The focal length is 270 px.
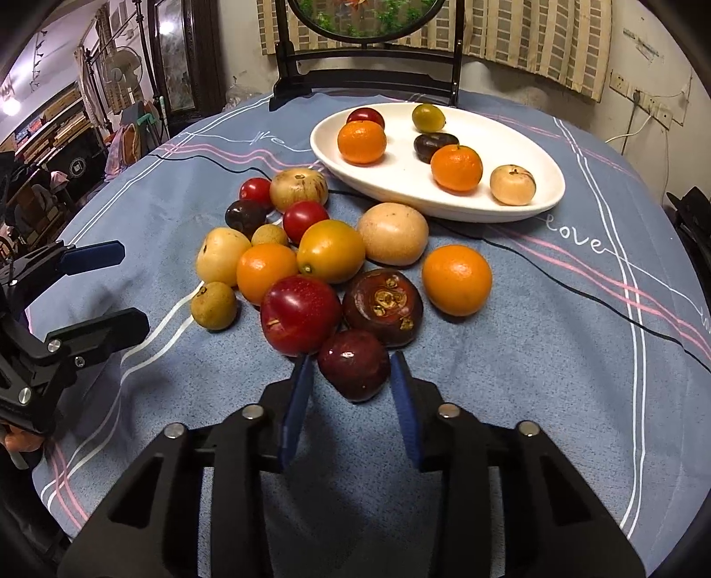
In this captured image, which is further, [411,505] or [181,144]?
[181,144]

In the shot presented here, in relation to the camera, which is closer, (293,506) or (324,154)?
(293,506)

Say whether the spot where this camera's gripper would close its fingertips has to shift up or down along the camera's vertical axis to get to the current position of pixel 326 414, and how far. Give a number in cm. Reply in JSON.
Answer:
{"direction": "down", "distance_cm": 2.1}

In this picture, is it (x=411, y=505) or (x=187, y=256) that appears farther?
(x=187, y=256)

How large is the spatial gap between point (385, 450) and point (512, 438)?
5.8 centimetres

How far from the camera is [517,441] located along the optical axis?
6.1 centimetres

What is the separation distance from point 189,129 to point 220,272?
441 millimetres

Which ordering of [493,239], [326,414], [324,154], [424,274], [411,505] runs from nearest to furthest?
[411,505]
[326,414]
[424,274]
[493,239]
[324,154]

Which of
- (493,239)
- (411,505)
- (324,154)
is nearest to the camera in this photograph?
(411,505)

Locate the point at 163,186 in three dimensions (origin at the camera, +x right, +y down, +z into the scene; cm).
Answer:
(-24.1, -13.2, 26.9)

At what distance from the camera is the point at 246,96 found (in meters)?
1.156

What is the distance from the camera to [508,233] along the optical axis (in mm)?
183

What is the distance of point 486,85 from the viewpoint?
737 mm

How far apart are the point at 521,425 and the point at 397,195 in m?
0.146

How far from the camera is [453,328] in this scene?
0.460ft

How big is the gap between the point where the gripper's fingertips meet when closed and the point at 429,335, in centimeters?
4.3

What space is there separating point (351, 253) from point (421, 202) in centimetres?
5.9

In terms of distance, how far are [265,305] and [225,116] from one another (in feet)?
1.631

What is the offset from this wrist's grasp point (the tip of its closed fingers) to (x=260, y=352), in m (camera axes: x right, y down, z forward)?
(-0.050, -0.003, 0.008)

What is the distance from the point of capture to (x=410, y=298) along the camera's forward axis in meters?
0.134

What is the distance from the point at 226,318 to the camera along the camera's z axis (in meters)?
0.139

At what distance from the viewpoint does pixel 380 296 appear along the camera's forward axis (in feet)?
0.441

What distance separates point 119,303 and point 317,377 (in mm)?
174

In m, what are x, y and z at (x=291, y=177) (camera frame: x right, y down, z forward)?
(-0.047, -0.086, 0.193)

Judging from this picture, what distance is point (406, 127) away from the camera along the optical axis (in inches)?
11.79

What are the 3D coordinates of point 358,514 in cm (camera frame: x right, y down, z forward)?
(0.3, 9.3, 8.6)

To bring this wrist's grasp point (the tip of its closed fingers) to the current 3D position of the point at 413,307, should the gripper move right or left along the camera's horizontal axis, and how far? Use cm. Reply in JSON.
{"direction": "right", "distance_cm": 2.9}
